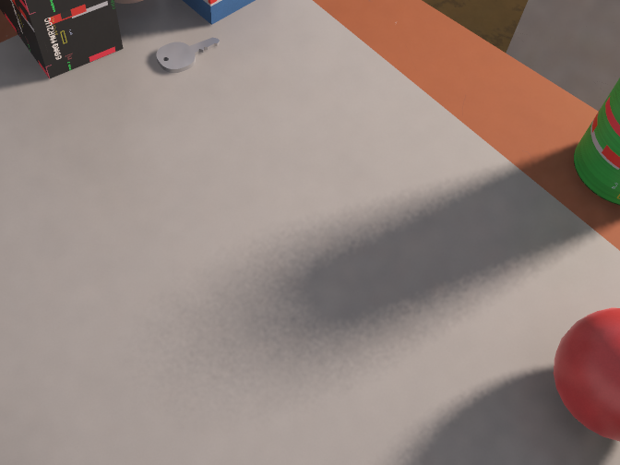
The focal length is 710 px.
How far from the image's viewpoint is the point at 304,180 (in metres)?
0.478

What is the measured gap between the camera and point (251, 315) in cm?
42.1

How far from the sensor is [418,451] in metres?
0.386

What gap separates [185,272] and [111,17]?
20.1 cm

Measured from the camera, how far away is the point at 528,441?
394mm

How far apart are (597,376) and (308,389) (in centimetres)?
15.2

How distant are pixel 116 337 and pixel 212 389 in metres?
0.064

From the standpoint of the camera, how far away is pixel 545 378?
415 mm

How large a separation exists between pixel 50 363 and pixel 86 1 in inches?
9.62

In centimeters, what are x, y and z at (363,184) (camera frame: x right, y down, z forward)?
(3.6, -3.2, 48.0)

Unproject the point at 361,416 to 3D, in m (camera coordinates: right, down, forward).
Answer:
(0.028, 0.102, 0.394)

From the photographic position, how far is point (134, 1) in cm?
55.6

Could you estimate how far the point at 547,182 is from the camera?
0.495m

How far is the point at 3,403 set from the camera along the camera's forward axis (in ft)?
1.248

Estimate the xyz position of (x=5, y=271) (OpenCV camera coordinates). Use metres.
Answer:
(-0.183, 0.024, 0.423)

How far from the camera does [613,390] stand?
1.167ft
